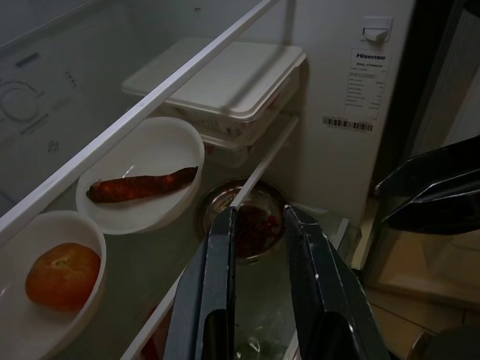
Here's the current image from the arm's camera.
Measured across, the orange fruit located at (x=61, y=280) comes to six centimetres.
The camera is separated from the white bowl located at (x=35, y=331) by twenty-six centimetres.
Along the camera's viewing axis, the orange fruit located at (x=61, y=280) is twenty-seven centimetres out.
